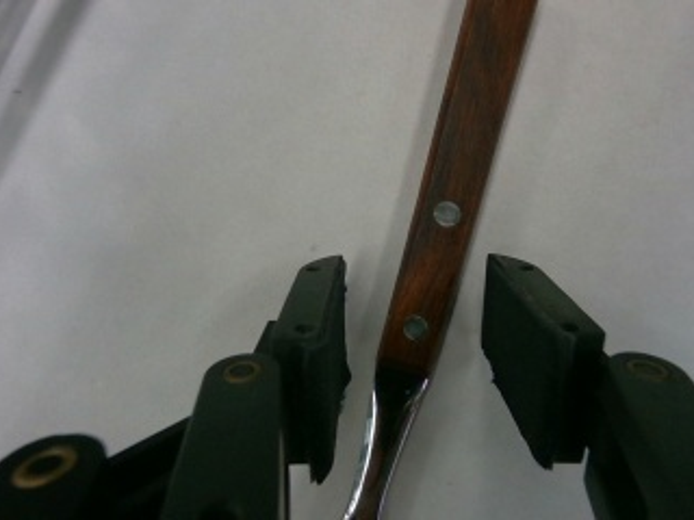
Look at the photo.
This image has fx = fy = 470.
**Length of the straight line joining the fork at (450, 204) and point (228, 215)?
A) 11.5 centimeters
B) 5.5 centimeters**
B

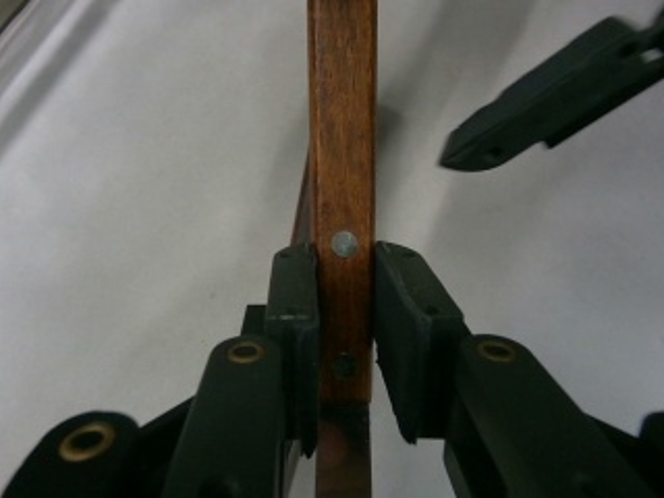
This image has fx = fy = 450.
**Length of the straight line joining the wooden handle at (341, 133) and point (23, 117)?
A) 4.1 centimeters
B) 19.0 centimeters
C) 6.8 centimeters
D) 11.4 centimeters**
D

